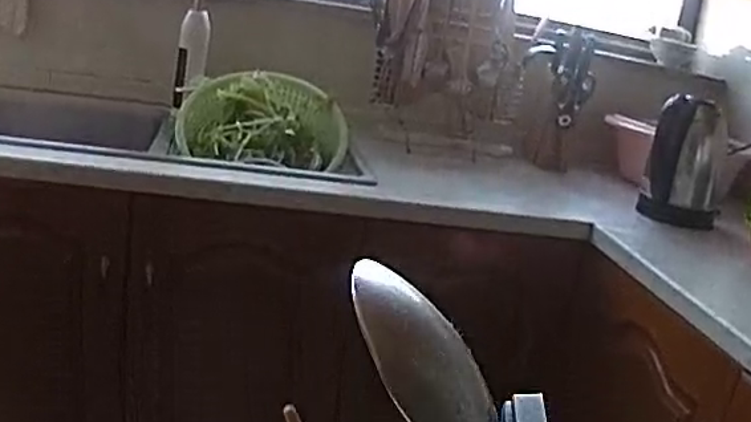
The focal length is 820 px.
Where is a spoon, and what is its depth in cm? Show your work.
Location: (426, 368)
Endpoints: (391, 397), (470, 352)
Span in the image = sqrt((470 - 391)**2 + (397 - 352)**2) = 91 px
Real span ~ 1.1 cm
Distance = focal length * real span / span in the image = 820 * 1.1 / 91 = 9.9 cm
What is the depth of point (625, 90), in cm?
179.7
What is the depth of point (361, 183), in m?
1.247
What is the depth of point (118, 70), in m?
1.519
